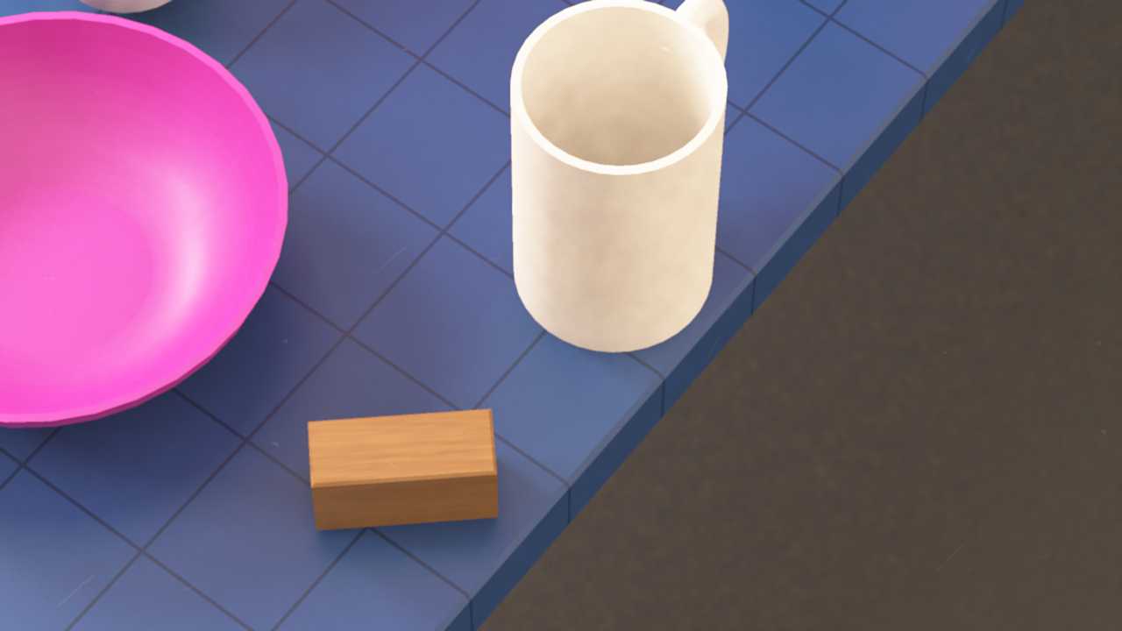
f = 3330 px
Between point 704,223 and point 1015,379, the lens is nearest to point 704,223.
The block at 403,469 appears at a camera distance of 1087 mm.
The depth of point 406,359 is 1146 mm.
The distance from the camera to point 348,449 comes out to 1091 mm.
The camera sees the mug at 609,222 at a depth of 1079 mm.
Straight-line distance, the mug at 609,222 to the block at 403,469: 105 mm.
